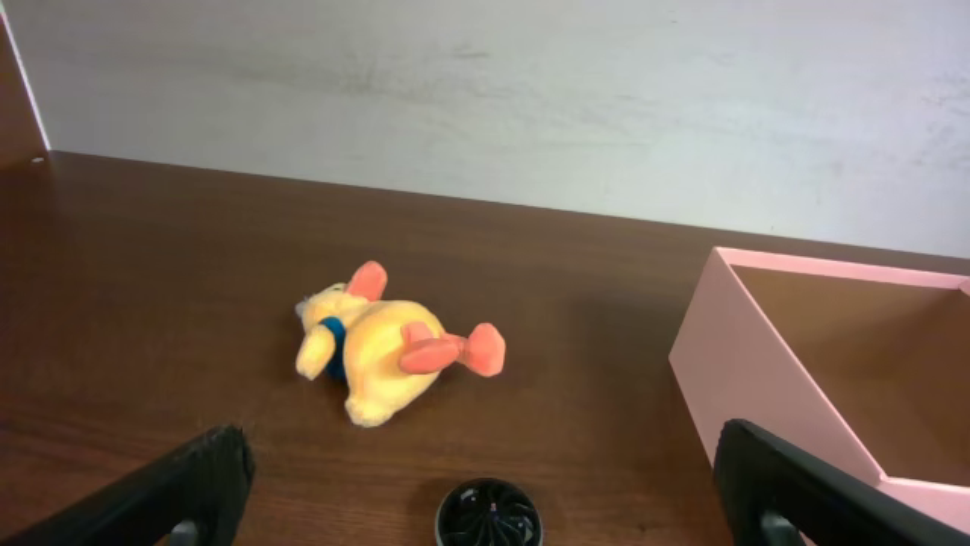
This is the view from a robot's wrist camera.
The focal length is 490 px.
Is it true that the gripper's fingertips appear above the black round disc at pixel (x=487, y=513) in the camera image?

yes

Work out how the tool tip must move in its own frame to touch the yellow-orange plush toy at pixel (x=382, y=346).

left: 0.059 metres, down: 0.096 metres and forward: 0.174 metres

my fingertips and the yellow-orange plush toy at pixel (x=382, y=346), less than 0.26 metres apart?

yes

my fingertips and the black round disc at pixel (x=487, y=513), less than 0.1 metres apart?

no

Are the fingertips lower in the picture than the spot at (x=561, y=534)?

no

